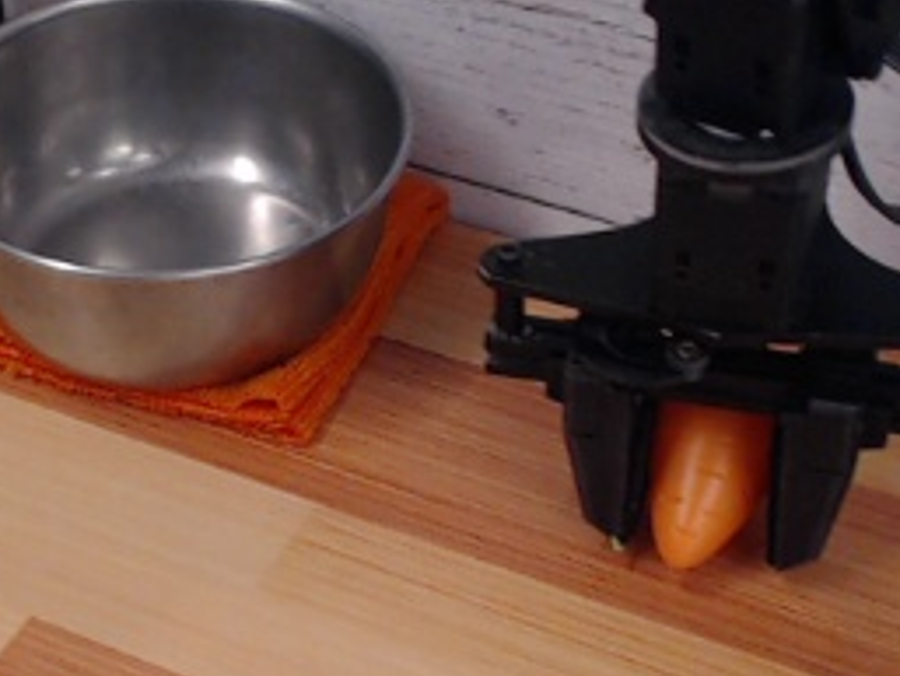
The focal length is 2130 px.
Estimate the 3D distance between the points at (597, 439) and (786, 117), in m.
0.092
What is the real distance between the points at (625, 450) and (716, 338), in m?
0.038
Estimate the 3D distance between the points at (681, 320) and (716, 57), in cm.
6.1
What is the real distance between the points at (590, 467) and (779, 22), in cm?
11.9
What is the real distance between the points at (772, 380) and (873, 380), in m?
0.021
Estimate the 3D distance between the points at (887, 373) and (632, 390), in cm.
5.2
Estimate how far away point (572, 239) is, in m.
0.446
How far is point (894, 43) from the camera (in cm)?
38.8
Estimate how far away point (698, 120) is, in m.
0.393
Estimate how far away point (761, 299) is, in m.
0.416
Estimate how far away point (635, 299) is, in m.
0.431
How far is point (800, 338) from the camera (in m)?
0.421
